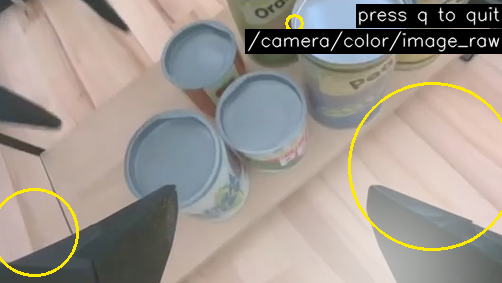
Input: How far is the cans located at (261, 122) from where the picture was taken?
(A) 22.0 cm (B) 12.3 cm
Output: A
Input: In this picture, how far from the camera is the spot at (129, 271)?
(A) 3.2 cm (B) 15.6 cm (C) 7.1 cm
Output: C
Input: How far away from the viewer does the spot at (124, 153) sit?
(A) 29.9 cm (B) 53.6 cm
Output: A
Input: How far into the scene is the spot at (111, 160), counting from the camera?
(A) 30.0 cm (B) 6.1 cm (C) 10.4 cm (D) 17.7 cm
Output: A
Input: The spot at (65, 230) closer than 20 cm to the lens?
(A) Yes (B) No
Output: B
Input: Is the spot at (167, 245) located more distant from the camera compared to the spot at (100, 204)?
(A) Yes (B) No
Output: B
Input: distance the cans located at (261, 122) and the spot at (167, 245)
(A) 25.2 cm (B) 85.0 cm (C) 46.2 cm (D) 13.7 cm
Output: D
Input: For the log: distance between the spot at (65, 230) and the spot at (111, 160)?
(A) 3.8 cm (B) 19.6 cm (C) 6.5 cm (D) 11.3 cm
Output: D
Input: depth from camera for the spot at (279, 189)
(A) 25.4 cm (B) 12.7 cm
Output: A
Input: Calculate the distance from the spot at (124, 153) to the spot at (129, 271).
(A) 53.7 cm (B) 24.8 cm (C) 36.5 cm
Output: B
